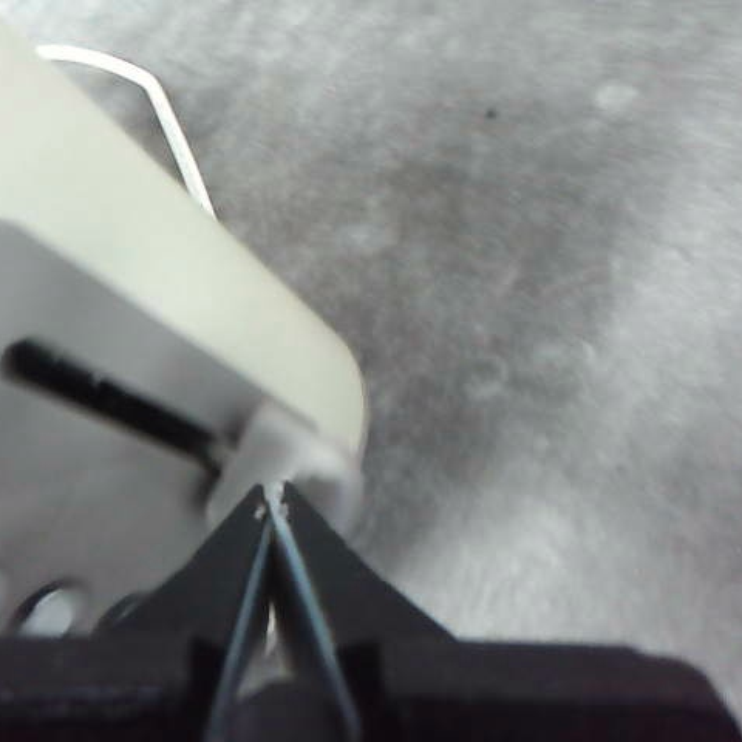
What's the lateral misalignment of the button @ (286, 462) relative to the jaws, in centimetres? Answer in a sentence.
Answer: The side offset from the fingertips to the button @ (286, 462) works out to 0.2 cm to the right.
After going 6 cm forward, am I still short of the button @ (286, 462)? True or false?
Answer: False
